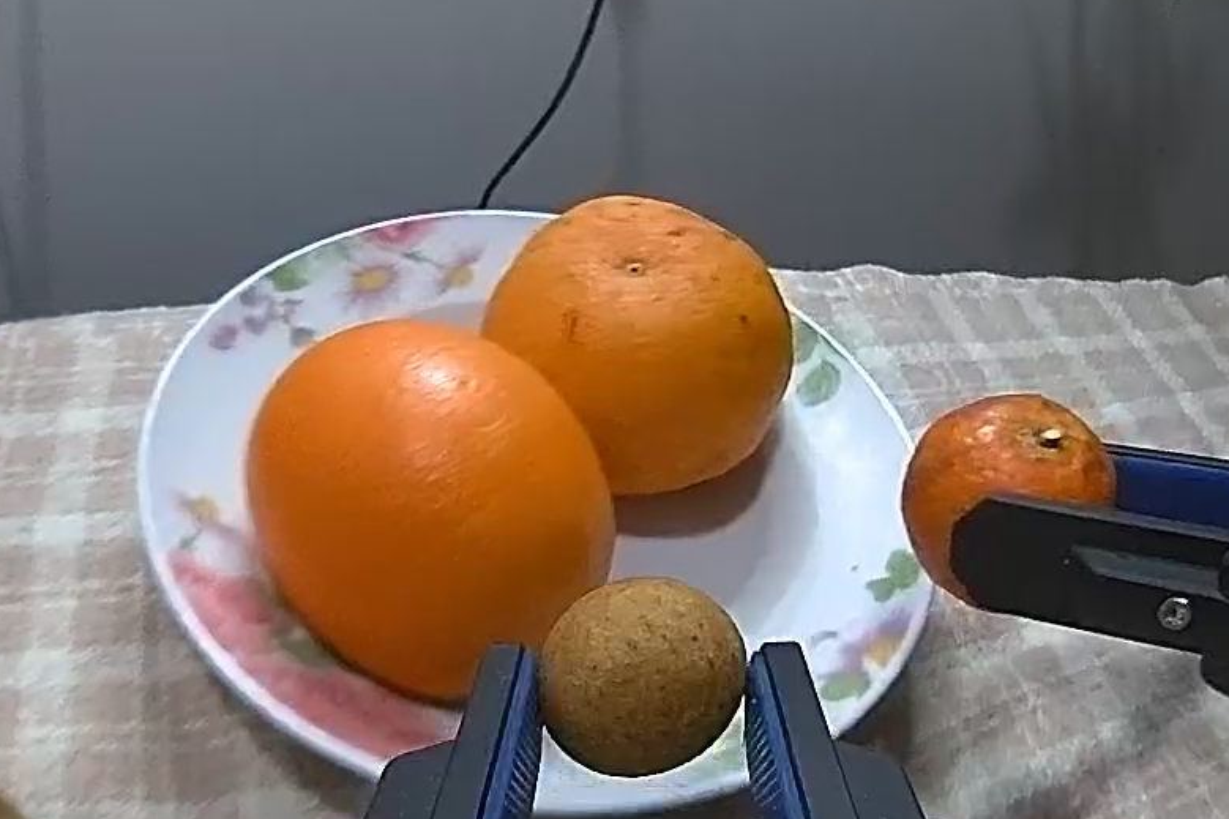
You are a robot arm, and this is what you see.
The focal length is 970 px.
(1) Is the strip of image to the left of the flowered white plate seen at (x=836, y=551) wider than the strip to its right?
Solution: yes
(2) Moving sideways, through which edge could the flowered white plate seen at (x=836, y=551) leave the frame only after the longer trip: left or right?
Solution: left
